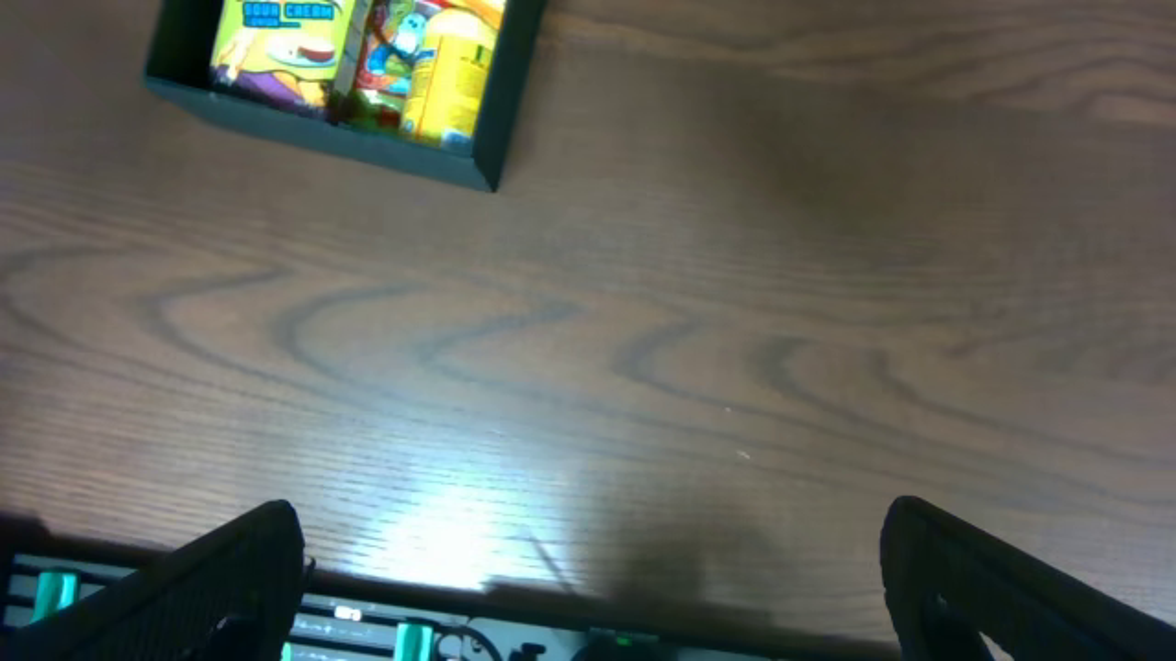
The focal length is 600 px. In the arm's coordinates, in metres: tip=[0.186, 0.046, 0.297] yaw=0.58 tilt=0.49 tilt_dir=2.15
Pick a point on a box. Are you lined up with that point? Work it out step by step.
Box: at (177, 79)
Spot straight below the gripper: (583, 407)
Error right in the picture ~ -0.258 m
Error up in the picture ~ 0.207 m
Picture right, in the arm's axes = (cos(yaw), sin(yaw)) = (cos(0.58), sin(0.58)) = (0.836, 0.548)
Picture up, in the arm's axes = (-sin(yaw), cos(yaw)) = (-0.548, 0.836)
Move = error right * picture right + error up * picture up = -0.258 * (0.836, 0.548) + 0.207 * (-0.548, 0.836) = (-0.329, 0.032) m
Goal = tip + move = (0.186, 0.046) + (-0.329, 0.032) = (-0.143, 0.078) m
Distance to move = sqrt((-0.329)**2 + 0.032**2) = 0.331 m
Lined up (within 0.02 m)? 0.331 >= 0.02, so no
